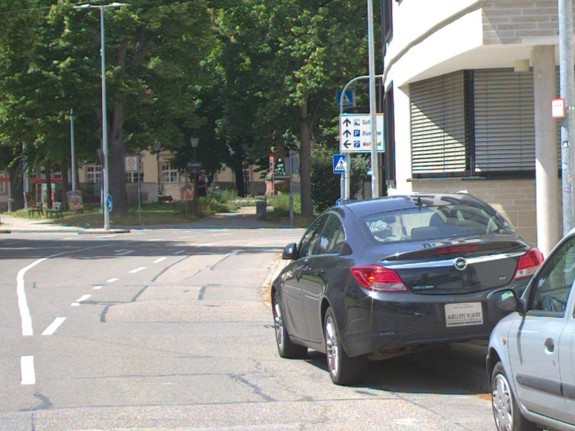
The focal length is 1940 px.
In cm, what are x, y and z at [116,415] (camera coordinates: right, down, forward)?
(-122, 142, 1393)

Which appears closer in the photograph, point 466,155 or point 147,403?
point 147,403

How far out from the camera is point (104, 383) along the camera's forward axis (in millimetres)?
16406

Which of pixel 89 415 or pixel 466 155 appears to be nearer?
pixel 89 415

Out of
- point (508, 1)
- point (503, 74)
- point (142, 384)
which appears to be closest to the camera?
point (142, 384)

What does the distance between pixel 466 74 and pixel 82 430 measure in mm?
20248

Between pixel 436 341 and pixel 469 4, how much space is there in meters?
14.0

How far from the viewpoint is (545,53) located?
1067 inches

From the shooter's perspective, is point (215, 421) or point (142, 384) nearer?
point (215, 421)

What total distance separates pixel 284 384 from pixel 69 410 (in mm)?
2472

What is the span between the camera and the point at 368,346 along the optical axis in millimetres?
14918

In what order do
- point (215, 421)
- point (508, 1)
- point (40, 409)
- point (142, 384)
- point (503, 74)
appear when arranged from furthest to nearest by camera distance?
point (503, 74), point (508, 1), point (142, 384), point (40, 409), point (215, 421)

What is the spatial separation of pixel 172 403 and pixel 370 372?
1719 millimetres

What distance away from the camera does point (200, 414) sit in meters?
14.0

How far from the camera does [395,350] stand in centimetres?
1506

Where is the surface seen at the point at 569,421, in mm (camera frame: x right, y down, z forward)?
(1526, 1110, 10499)

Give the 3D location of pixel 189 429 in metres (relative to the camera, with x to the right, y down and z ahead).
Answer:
(-0.66, 1.44, 13.20)

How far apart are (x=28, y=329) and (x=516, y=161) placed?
11142mm

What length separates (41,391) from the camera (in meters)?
15.9

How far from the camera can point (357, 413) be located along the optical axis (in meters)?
14.0

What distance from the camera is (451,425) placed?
13284mm

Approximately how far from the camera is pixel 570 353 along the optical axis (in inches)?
401

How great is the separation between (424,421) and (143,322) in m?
11.5
